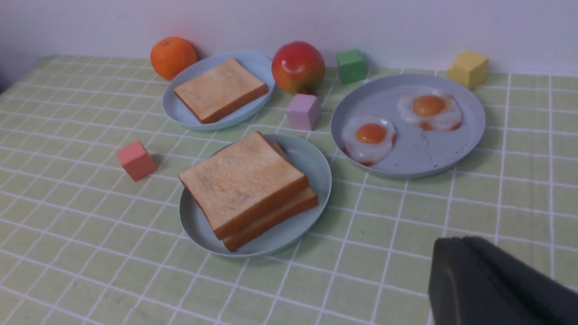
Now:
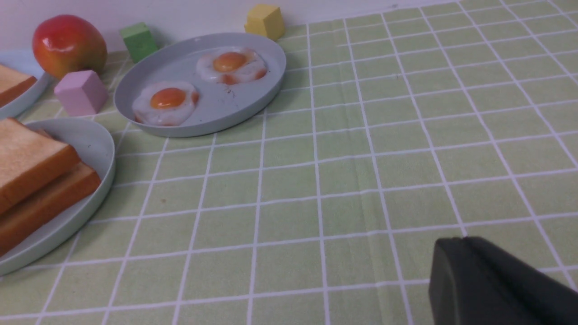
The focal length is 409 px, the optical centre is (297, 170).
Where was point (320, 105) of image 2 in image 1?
[509, 176]
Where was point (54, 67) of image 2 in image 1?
[285, 83]
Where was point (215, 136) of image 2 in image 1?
[407, 182]
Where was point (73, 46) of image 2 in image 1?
[302, 69]
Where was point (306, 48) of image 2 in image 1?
[504, 104]
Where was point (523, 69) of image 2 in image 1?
out of view
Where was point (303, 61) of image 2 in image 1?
[499, 119]
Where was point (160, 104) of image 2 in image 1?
[364, 138]
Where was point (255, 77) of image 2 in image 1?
[451, 128]
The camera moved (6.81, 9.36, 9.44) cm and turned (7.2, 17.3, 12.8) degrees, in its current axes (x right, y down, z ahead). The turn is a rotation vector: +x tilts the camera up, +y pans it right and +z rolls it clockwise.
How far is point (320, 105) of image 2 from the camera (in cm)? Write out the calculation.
Same point in image 1: (509, 176)
Lens distortion: small
Corrected for the turn = (509, 176) rotated by (-7.2, -17.3, -12.8) degrees = (373, 195)
Shift in y = 195 - 105 = 90 px
Pixels from centre = 195 - 170 = 25 px
Depth = (focal length · move down - pixels from centre · move ahead) / shift = (409 · 9.36 - 25 · 9.44) / 90 = (3828.24 - 236) / 90 = 3592.24 / 90 = 39.9 cm
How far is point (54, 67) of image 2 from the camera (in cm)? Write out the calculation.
Same point in image 1: (285, 83)
Lens distortion: small
Corrected for the turn = (285, 83) rotated by (-7.2, -17.3, -12.8) degrees = (144, 151)
Shift in x = 144 - 54 = 90 px
Pixels from centre = 144 - 297 = -153 px
Depth = (focal length · move right - pixels from centre · move ahead) / shift = (409 · 6.81 - (-153) · 9.44) / 90 = (2785.29 - (-1444.32)) / 90 = 4229.61 / 90 = 47.0 cm
